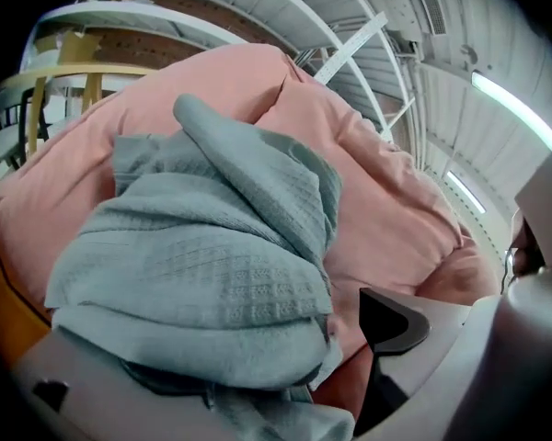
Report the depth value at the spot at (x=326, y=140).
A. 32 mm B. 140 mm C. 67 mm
B
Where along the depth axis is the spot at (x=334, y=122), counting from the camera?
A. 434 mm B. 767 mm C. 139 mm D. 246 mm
C
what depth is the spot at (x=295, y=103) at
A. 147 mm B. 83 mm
A
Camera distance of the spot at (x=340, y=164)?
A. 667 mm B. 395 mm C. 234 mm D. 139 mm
D
